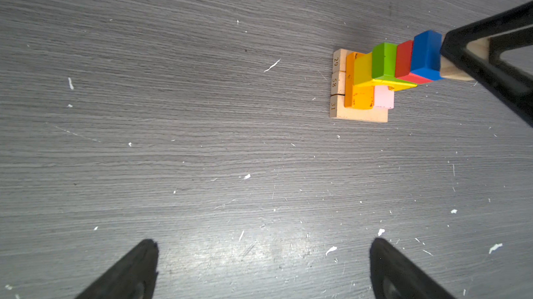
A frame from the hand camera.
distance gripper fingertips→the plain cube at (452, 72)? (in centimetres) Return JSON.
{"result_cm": 19}
